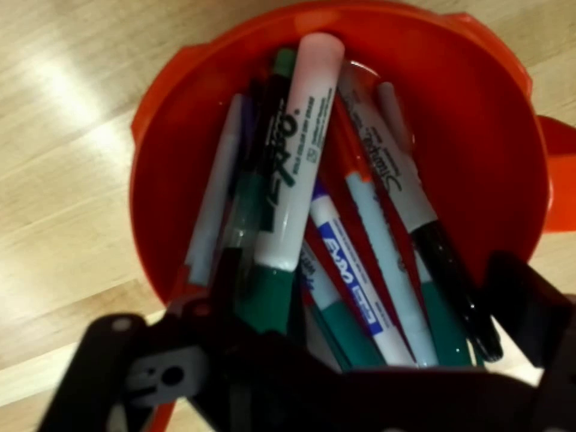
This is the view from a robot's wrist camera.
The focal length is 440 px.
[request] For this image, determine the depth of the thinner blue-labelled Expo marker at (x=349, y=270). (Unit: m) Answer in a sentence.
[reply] The z-distance from the camera to the thinner blue-labelled Expo marker at (x=349, y=270) is 0.172 meters.
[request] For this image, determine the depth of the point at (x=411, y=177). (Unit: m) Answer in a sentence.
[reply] The z-distance from the camera to the point at (x=411, y=177) is 0.164 meters.
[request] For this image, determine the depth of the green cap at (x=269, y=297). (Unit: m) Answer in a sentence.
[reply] The z-distance from the camera to the green cap at (x=269, y=297) is 0.151 meters.
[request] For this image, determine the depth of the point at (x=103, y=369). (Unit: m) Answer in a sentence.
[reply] The z-distance from the camera to the point at (x=103, y=369) is 0.090 meters.
